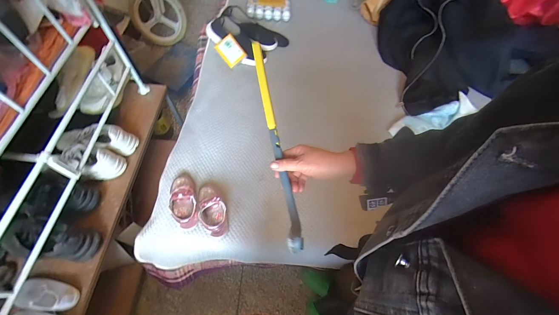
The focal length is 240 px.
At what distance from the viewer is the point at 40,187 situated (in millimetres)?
775

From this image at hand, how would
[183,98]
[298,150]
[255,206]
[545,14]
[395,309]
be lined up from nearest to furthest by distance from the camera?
1. [395,309]
2. [298,150]
3. [255,206]
4. [545,14]
5. [183,98]

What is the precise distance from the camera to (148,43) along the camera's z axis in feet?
7.60

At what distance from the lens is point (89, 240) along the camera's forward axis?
2.546 feet

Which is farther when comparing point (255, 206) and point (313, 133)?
point (313, 133)

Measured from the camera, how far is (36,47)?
68.1 centimetres

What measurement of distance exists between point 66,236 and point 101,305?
0.59m

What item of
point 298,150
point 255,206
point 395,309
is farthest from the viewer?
point 255,206

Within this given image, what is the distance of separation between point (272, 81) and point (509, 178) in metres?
1.17

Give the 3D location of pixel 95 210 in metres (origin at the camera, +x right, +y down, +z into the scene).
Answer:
(-0.663, 0.192, 0.871)

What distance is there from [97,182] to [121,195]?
0.427 feet

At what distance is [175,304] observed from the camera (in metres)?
1.16

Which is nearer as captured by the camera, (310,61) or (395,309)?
(395,309)

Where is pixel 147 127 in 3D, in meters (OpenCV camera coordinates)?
(-0.609, -0.138, 1.115)

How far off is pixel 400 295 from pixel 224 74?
1065 millimetres

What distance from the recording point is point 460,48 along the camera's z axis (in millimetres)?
1047

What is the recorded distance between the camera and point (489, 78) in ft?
3.47

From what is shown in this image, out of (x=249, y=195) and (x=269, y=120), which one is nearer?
(x=269, y=120)

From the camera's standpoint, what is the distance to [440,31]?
3.481ft

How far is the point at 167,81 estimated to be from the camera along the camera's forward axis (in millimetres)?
1792

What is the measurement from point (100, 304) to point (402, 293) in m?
1.39

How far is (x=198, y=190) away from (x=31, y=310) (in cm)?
57.0

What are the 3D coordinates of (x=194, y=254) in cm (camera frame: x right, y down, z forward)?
(-26.8, 30.4, 75.9)
